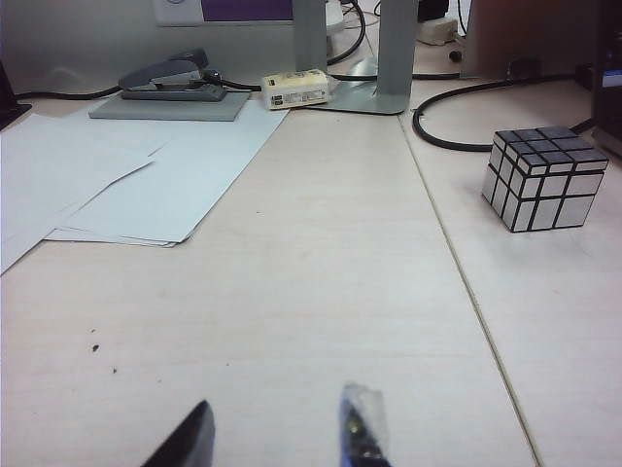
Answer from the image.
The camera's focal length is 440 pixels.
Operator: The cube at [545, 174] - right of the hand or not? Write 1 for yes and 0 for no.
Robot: 1
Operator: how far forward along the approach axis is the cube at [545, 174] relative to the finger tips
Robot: 0.222 meters.
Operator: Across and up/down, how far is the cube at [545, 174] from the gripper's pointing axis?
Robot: Right: 0.161 meters and down: 0.044 meters.
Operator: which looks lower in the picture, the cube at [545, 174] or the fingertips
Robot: The fingertips.
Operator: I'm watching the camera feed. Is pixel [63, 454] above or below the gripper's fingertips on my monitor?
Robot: Below.
